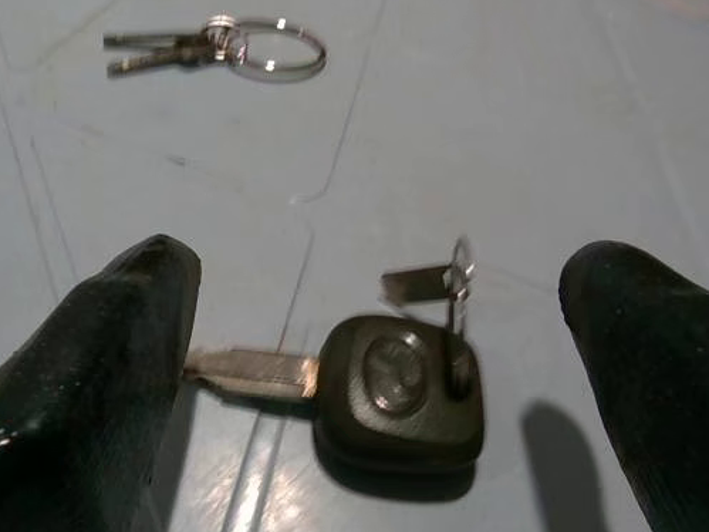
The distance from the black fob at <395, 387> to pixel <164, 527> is 2 inches.
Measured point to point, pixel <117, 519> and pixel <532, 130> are 8 inches apart.
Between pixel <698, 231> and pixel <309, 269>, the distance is 5 inches.
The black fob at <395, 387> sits 5 inches from the camera.
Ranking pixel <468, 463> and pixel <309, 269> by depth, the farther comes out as pixel <309, 269>.
